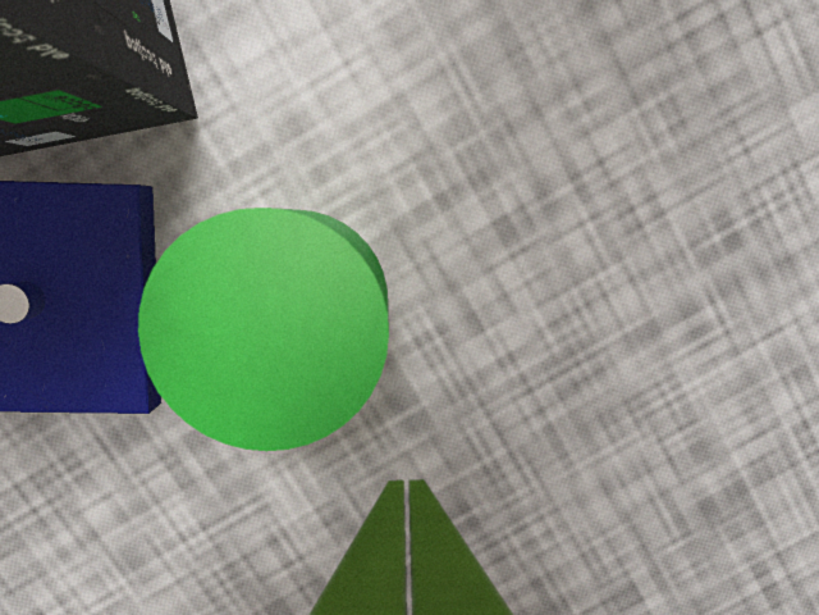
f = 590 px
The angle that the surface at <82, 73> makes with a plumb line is 0 degrees.
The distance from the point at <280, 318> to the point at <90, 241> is 8 cm.
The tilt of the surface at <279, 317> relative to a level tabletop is 0 degrees.
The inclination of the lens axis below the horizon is 81 degrees.
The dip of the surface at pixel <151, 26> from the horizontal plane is 90 degrees.
